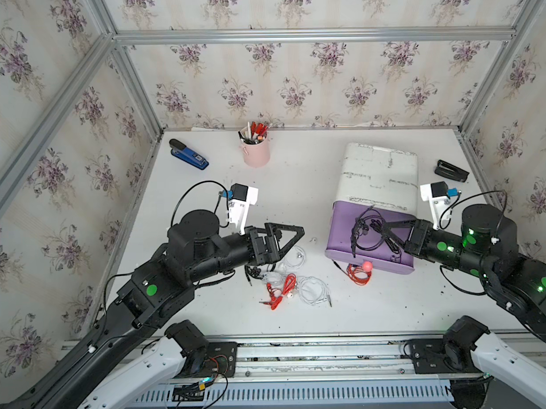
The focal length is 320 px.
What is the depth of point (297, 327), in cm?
79.5
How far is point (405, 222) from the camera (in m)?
0.62
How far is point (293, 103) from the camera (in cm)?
119.1
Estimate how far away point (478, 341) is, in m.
0.64
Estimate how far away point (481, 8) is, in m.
0.93
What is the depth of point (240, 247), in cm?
55.0
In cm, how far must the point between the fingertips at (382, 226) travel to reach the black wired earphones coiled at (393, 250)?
15.2
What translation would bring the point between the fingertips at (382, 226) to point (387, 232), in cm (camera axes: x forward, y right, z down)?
-1.7, 0.5, 0.9
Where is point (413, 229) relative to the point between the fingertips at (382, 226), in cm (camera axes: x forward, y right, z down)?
-5.7, 4.1, -0.7
